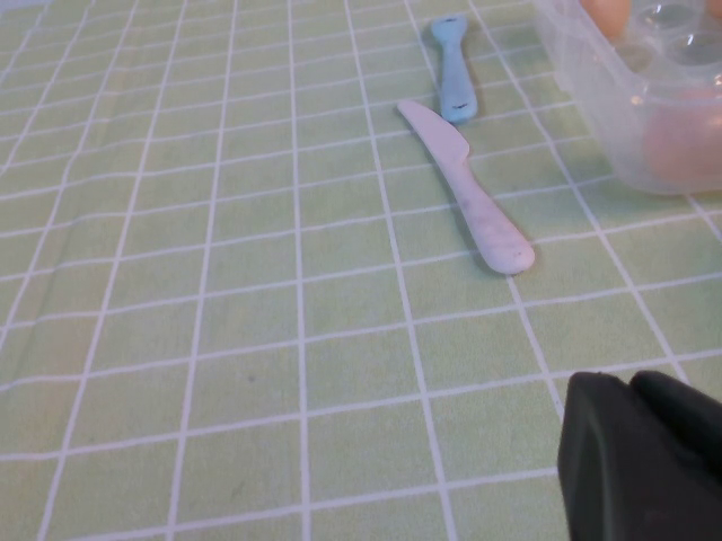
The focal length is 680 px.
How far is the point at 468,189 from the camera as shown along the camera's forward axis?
1.220 feet

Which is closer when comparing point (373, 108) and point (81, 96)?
point (373, 108)

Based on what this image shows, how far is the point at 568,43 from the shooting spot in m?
0.397

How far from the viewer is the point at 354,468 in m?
0.262

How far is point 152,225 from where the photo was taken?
1.324 feet

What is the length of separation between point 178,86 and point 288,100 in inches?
4.10

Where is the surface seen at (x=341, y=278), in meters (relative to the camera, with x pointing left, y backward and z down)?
(0.011, -0.344, 0.001)

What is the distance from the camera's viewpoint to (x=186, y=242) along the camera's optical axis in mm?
387

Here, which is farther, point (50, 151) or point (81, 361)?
point (50, 151)

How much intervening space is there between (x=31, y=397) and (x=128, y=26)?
451 millimetres

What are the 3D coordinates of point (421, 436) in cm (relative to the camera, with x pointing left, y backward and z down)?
(-2.2, -26.7, 6.2)

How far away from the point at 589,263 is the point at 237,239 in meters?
0.186

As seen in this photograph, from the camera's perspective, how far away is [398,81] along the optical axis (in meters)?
0.487

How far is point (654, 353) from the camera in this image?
27.7 centimetres

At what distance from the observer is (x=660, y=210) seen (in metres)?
0.340

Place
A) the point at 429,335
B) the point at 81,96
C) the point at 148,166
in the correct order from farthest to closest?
the point at 81,96 → the point at 148,166 → the point at 429,335

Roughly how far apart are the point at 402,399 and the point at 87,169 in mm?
302

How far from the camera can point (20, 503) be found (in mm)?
276

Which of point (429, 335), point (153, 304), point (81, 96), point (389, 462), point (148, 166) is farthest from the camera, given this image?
point (81, 96)

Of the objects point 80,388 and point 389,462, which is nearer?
point 389,462

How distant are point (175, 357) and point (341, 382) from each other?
8.4 cm

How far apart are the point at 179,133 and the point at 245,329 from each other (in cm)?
21.1

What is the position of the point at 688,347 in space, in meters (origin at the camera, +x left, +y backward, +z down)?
(-0.129, -0.276, 0.028)
